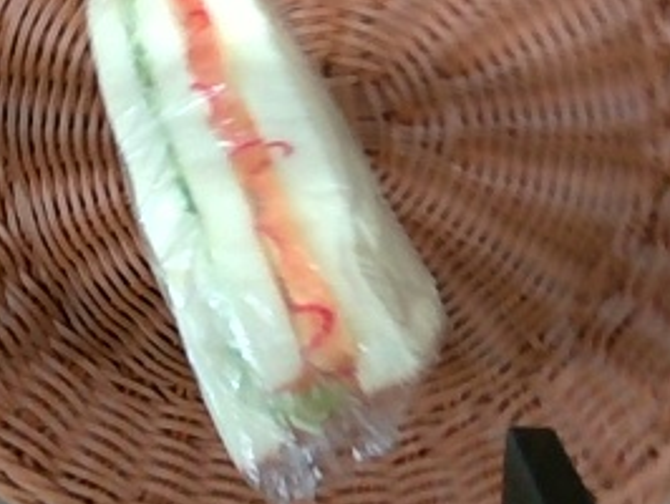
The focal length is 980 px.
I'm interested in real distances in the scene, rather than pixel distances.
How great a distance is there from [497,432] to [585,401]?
0.102ft

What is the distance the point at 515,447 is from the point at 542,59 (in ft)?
0.598

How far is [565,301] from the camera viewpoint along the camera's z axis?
325mm

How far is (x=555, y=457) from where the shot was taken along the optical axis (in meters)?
0.141

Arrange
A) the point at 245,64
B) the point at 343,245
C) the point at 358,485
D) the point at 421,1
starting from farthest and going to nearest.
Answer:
the point at 358,485
the point at 421,1
the point at 245,64
the point at 343,245

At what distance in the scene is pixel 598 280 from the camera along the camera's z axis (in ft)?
1.055

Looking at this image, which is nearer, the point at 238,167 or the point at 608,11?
the point at 238,167

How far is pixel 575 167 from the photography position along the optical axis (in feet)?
1.024

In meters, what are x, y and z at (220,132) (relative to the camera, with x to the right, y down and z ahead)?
(-0.028, -0.029, 0.235)

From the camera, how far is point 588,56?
0.984 feet

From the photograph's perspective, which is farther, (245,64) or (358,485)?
(358,485)

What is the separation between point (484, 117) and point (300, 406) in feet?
0.432

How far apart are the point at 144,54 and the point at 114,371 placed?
0.128 meters

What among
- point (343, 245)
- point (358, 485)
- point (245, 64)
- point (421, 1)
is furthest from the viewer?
point (358, 485)

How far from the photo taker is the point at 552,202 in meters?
0.316

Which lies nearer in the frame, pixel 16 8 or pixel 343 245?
pixel 343 245

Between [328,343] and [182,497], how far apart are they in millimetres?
138

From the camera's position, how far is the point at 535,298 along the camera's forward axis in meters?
0.325

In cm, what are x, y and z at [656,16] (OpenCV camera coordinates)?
(9.8, -7.2, 29.5)

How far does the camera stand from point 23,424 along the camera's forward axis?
31.3 centimetres

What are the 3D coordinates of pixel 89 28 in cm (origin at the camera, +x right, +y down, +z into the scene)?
(-7.6, -6.9, 29.4)

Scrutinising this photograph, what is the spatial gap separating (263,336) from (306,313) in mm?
10

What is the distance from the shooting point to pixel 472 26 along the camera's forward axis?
0.966 feet
